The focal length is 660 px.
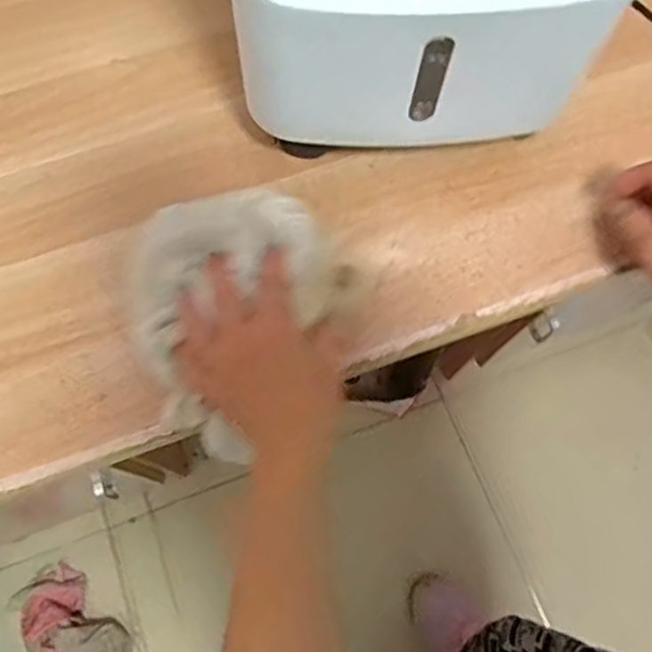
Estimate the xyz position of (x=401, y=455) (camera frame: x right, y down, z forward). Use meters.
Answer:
(0.125, 0.215, 1.132)

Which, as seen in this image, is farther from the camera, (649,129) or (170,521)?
(170,521)

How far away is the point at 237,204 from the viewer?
455 millimetres

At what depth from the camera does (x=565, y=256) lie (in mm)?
500

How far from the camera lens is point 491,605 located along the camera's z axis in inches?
42.47

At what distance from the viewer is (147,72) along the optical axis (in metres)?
0.533

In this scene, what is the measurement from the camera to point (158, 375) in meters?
0.453

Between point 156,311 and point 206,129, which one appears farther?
point 206,129

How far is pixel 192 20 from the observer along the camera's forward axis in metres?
0.544

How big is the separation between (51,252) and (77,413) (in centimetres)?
12.6

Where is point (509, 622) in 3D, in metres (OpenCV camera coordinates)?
(0.194, 0.312, 0.735)

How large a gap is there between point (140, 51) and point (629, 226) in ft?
1.350

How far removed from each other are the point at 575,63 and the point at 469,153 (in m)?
0.106

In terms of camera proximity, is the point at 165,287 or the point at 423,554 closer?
the point at 165,287

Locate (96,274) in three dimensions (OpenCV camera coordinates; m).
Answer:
(-0.169, -0.038, 0.477)

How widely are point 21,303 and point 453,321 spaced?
0.316 metres

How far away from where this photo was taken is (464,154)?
51.9cm

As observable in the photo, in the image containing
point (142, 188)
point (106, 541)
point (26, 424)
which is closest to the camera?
point (26, 424)

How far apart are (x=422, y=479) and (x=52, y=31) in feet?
2.848

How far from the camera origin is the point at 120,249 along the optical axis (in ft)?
1.568

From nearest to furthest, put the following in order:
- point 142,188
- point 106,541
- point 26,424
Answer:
point 26,424, point 142,188, point 106,541

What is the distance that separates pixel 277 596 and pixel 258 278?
0.635 ft

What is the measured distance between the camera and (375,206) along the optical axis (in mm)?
500
